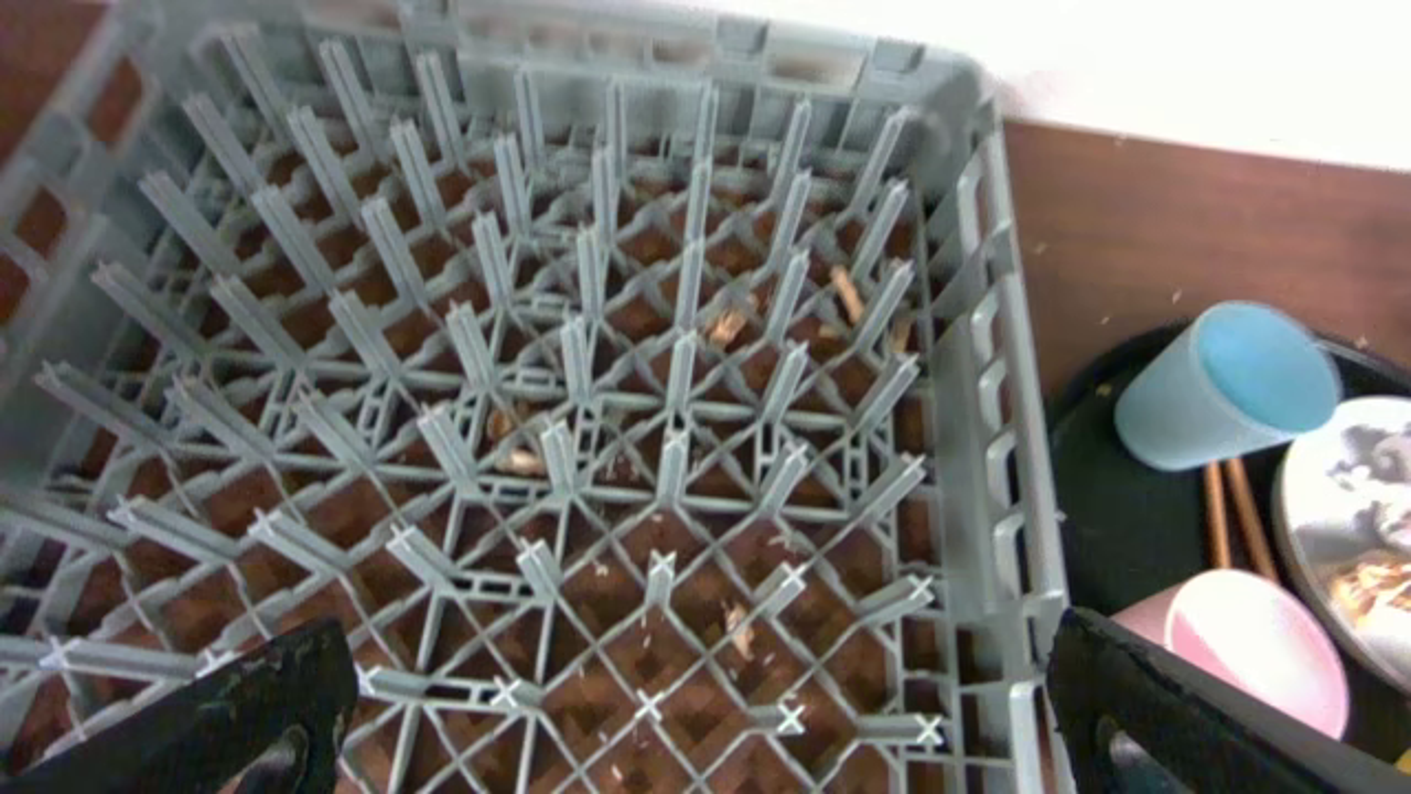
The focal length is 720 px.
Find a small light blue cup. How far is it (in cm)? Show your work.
Pixel: (1182, 411)
Endpoints: (1201, 316), (1243, 453)
Size in the image = sqrt((1243 - 1201)^2 + (453 - 316)^2) = 143 px
Real size ≈ 7.4 cm
Distance = focal length * real size / size in the image = 720 * 7.4 / 143 = 37.3 cm
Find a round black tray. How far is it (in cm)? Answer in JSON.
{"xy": [1134, 506], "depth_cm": 41.5}
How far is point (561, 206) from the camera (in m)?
0.452
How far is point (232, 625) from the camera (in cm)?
32.4
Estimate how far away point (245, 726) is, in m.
0.074
